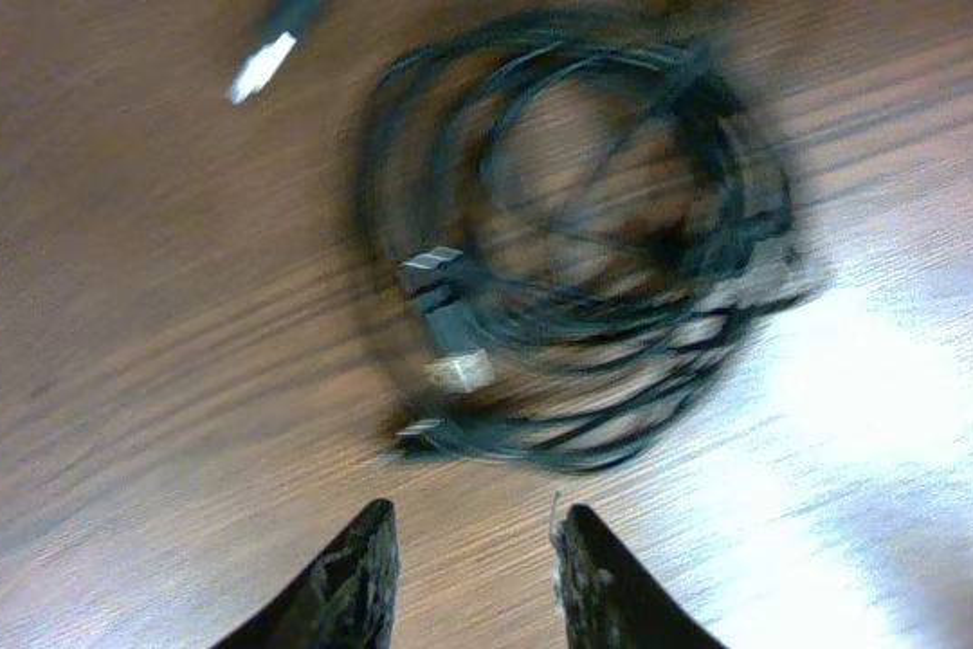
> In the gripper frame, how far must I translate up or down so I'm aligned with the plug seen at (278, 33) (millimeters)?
up by 74
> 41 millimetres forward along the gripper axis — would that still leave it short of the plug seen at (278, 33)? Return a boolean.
true
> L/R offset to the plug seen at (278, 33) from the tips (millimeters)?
left by 57
